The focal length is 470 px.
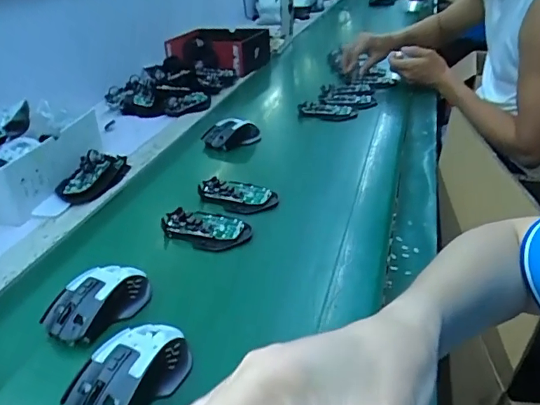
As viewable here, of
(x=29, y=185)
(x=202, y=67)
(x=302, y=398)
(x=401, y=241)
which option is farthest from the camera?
(x=202, y=67)

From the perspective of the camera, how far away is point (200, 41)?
4.337 ft

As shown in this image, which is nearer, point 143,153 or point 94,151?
point 94,151

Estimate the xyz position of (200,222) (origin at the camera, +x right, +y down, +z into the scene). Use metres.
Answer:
(-0.089, 0.025, 0.598)

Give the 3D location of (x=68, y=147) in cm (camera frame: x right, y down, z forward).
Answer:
(-32.0, -8.7, 73.0)

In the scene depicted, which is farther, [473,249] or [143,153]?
[143,153]

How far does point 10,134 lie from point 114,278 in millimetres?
363

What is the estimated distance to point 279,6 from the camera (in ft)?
6.122

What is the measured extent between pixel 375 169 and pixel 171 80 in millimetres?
599

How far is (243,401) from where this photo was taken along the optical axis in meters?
0.161

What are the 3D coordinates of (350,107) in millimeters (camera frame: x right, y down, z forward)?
(156, -186, 941)

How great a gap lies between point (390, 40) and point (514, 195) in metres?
0.493

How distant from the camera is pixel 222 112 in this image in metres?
1.043

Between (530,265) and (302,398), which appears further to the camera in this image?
(530,265)

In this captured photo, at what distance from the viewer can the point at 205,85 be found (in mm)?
1113

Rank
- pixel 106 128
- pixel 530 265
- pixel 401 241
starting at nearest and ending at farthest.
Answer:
1. pixel 530 265
2. pixel 401 241
3. pixel 106 128

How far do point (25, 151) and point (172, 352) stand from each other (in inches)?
17.10

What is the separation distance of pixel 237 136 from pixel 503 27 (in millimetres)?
517

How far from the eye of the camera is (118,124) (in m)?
0.975

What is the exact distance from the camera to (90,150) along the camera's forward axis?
74.8cm

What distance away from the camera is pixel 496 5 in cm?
88.3

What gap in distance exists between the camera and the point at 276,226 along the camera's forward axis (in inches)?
24.01

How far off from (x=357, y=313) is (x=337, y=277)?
0.048m
